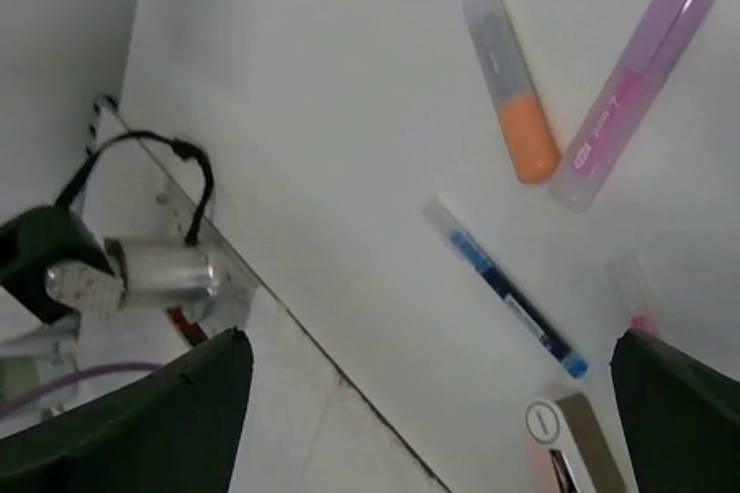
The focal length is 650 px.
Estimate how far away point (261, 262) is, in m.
0.545
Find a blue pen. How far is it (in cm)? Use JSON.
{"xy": [459, 239], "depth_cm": 38.5}
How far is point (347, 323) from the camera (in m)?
0.466
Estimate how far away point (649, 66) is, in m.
0.289
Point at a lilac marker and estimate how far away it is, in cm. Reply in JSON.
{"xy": [681, 4], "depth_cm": 27.9}
